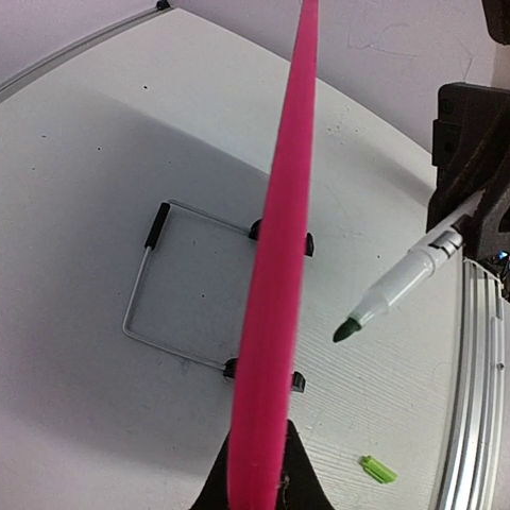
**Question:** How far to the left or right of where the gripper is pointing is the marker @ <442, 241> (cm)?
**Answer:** 5.0 to the right

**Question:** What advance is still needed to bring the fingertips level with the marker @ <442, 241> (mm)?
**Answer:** 23

